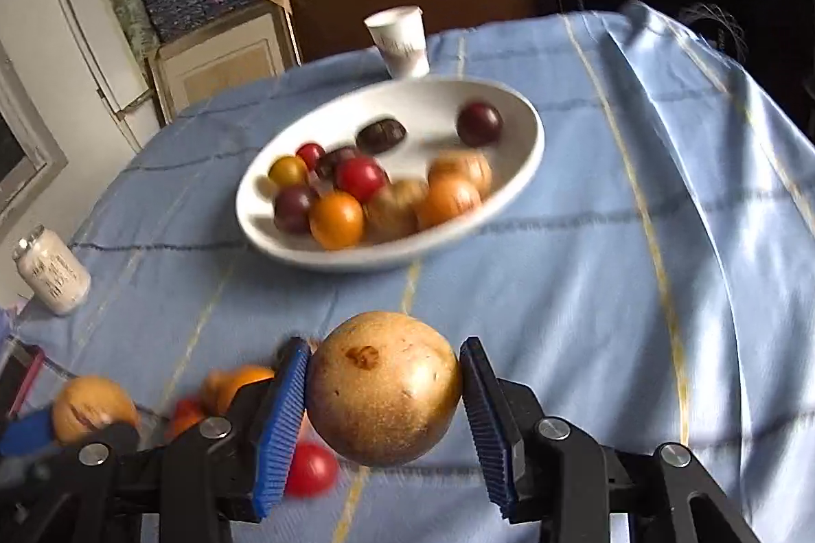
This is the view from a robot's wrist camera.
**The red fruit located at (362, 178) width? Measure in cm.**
3 cm

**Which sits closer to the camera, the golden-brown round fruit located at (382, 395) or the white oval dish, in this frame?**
the golden-brown round fruit

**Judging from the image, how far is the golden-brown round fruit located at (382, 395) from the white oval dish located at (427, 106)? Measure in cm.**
35 cm

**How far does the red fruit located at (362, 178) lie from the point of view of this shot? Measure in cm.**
29 cm

